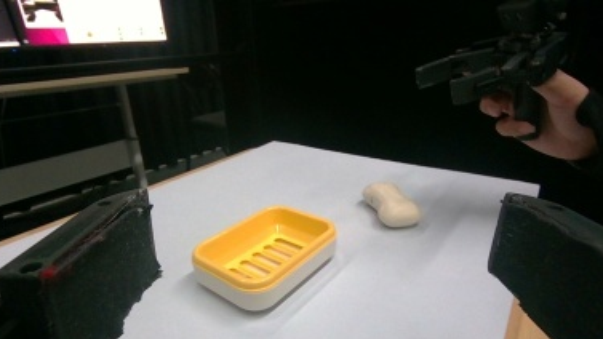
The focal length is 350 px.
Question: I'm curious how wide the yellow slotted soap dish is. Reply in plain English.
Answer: Something like 5in.

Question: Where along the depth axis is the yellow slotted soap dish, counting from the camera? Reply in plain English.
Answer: Roughly 14in.

